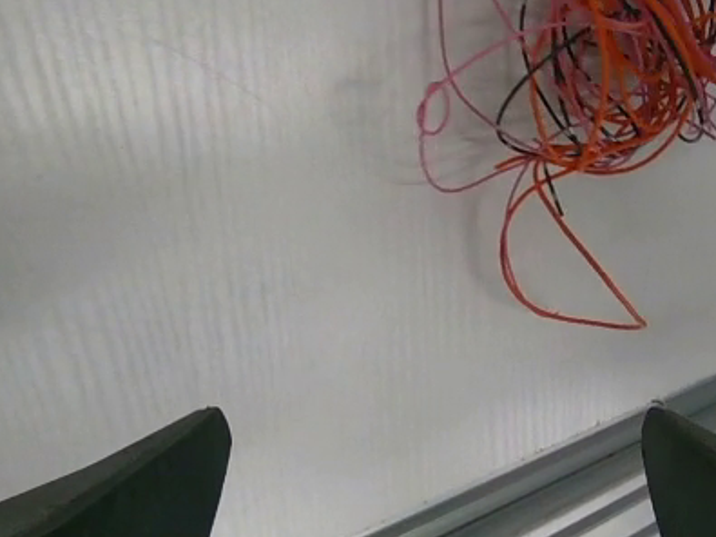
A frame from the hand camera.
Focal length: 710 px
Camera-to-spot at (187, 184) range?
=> 207mm
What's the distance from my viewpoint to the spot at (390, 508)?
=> 273mm
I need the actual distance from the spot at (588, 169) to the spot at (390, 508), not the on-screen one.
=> 155mm
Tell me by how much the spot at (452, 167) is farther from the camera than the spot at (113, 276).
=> 48mm
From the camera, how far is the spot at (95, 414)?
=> 208mm
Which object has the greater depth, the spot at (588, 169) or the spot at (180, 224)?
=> the spot at (588, 169)
